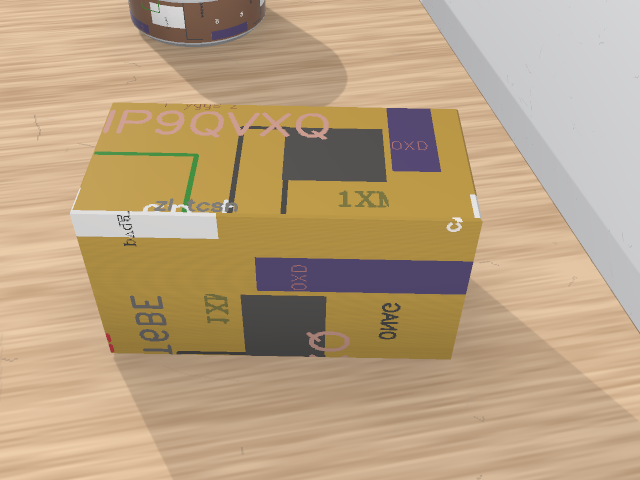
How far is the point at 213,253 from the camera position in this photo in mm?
236

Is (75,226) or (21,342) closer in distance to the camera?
(75,226)

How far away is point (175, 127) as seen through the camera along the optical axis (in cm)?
25.7

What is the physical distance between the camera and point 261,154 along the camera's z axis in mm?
246

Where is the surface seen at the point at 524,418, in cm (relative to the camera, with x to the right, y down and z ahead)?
(7.2, 6.3, 25.6)

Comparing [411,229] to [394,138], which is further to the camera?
[394,138]

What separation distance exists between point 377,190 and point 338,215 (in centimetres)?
1.8

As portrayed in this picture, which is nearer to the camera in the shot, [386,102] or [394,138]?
[394,138]

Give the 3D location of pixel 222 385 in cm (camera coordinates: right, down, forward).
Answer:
(-3.5, 5.3, 26.4)

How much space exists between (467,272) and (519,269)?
7.7 centimetres

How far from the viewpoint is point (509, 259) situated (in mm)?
313

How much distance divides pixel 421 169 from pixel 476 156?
0.435 feet

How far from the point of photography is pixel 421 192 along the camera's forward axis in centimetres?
23.3

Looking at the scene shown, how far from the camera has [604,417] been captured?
25.7 centimetres

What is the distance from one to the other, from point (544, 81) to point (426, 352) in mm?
232

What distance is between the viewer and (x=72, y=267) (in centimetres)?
30.6

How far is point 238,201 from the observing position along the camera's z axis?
0.229 m

